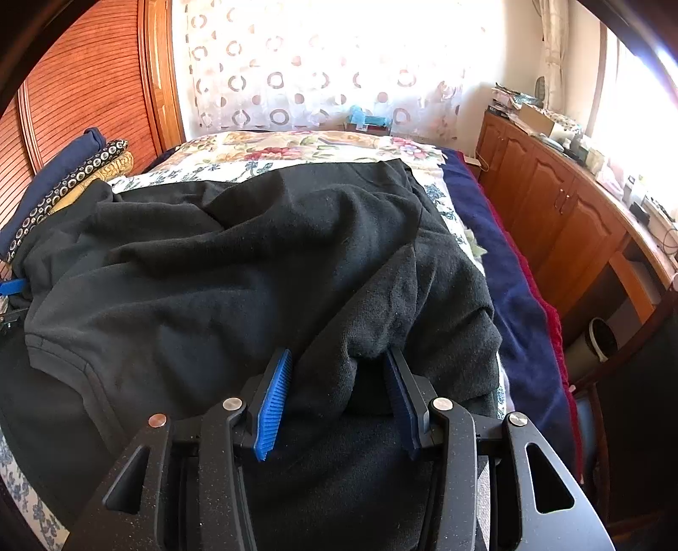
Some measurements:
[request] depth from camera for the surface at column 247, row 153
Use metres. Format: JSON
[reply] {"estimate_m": 1.07}
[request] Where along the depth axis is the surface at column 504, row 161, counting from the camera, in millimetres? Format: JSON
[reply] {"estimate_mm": 1292}
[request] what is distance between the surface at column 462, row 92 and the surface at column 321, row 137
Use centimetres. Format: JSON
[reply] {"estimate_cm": 119}
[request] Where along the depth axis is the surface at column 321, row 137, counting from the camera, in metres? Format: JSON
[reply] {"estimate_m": 1.15}
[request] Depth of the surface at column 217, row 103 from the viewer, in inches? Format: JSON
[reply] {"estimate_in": 62}
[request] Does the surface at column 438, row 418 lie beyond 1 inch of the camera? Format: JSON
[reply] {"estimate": true}
